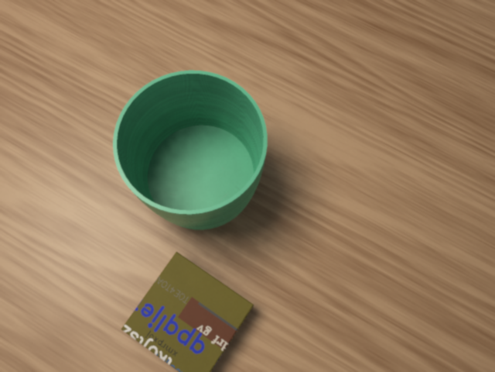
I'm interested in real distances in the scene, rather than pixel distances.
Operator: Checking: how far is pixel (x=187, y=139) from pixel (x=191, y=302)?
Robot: 15cm
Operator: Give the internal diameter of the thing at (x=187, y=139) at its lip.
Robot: 11cm
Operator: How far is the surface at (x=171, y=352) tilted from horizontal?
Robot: 0°
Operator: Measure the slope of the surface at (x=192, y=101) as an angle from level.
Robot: 86°
